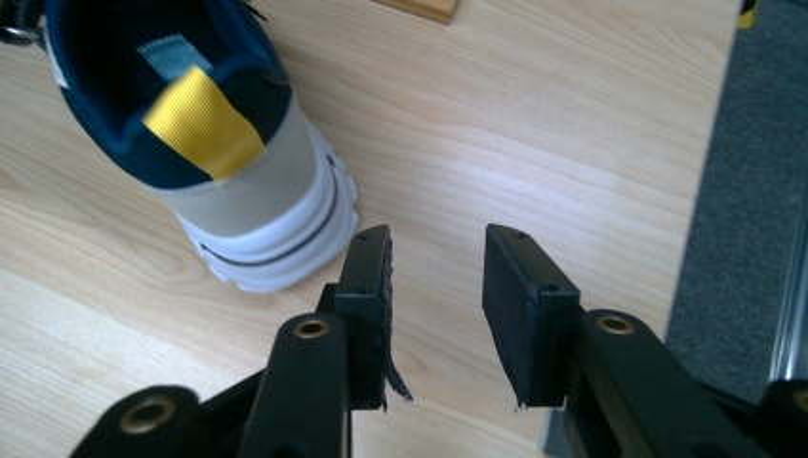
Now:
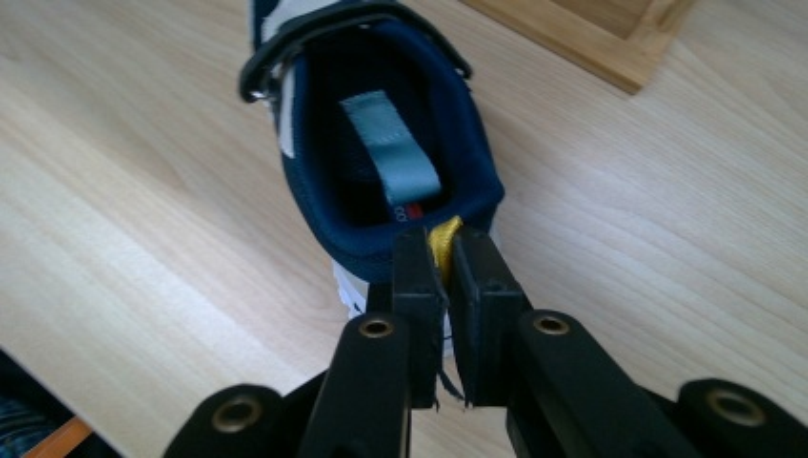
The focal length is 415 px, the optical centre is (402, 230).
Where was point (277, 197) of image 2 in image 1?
[118, 175]
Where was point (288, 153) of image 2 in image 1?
[63, 84]
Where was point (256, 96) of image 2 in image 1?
[14, 33]
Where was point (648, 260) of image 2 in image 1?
[486, 163]
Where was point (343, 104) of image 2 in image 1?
[141, 50]
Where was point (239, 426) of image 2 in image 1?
on the gripper
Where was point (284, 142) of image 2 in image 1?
[56, 72]
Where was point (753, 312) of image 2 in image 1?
[584, 189]
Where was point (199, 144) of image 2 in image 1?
[27, 139]
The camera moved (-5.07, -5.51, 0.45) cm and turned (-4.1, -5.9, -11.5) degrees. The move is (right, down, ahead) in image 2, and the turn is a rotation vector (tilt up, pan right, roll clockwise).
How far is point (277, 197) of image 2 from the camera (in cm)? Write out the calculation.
In image 1: (118, 175)
Lens distortion: small
With the camera's turn undone = (118, 175) rotated by (4.1, 5.9, 11.5) degrees = (191, 100)
Parallax in y = 100 - 197 = -97 px
Pixels from centre = 100 - 230 = -130 px
Depth = (focal length · move down - pixels from centre · move ahead) / parallax = (415 · (-5.51) - (-130) · 0.45) / (-97) = (-2286.65 - (-58.5)) / (-97) = -2228.15 / (-97) = 23.0 cm
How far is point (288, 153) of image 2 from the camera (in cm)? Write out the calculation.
In image 1: (63, 84)
Lens distortion: small
With the camera's turn undone = (63, 84) rotated by (4.1, 5.9, 11.5) degrees = (156, 3)
Parallax in y = 3 - 153 = -150 px
Pixels from centre = 3 - 230 = -227 px
Depth = (focal length · move down - pixels from centre · move ahead) / parallax = (415 · (-5.51) - (-227) · 0.45) / (-150) = (-2286.65 - (-102.15)) / (-150) = -2184.5 / (-150) = 14.6 cm
